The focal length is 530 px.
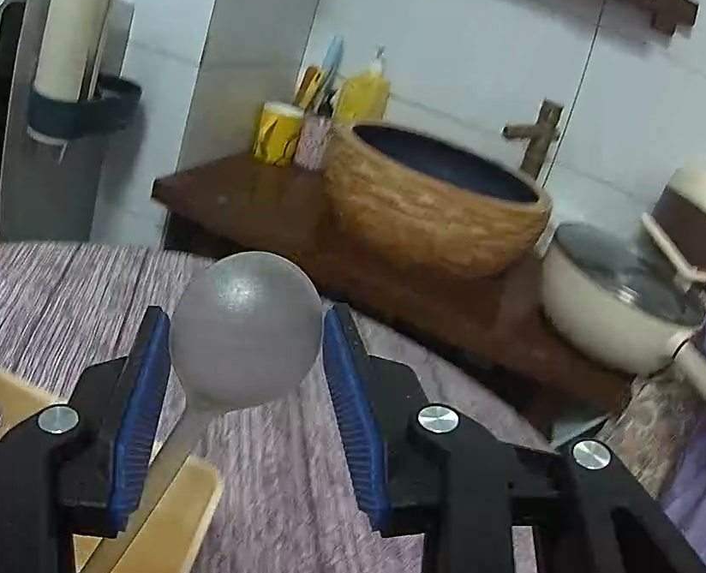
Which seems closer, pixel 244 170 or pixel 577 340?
pixel 577 340

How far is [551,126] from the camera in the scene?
2.978 ft

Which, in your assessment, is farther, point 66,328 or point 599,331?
point 599,331

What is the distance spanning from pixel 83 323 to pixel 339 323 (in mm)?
394

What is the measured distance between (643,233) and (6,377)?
1.132 metres

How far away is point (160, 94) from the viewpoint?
0.779 metres

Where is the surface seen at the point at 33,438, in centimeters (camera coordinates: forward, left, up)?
(6.9, 4.7, -2.6)

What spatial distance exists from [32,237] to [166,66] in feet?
1.238

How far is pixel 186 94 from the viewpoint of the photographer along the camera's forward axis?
0.766 metres

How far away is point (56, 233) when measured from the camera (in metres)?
0.831

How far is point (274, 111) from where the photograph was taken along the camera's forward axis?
37.79 inches

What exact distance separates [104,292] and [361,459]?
1.515 ft

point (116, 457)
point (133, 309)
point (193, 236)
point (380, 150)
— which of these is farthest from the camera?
point (380, 150)

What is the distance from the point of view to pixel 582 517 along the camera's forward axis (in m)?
0.067

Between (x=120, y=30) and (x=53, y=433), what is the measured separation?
2.821ft

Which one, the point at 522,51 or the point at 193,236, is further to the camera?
the point at 522,51

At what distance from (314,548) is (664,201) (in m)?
0.861

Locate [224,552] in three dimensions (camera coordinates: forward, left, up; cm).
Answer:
(30.6, 7.3, -17.7)

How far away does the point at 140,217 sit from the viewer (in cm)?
88.2

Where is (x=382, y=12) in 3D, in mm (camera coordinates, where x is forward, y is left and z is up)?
(991, -80, 560)

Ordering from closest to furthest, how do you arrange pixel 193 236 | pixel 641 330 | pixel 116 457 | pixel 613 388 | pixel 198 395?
pixel 116 457 < pixel 198 395 < pixel 641 330 < pixel 613 388 < pixel 193 236

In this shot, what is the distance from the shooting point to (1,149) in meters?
0.618

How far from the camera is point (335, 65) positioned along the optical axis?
104.1cm
